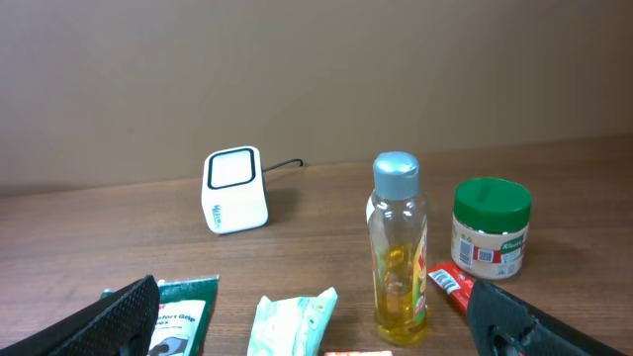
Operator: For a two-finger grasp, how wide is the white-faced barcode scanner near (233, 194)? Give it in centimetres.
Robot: 8.7 centimetres or so.
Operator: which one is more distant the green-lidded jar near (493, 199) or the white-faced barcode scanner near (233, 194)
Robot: The white-faced barcode scanner sits farther back.
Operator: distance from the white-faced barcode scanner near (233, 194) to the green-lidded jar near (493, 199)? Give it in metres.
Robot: Roughly 0.316 metres.
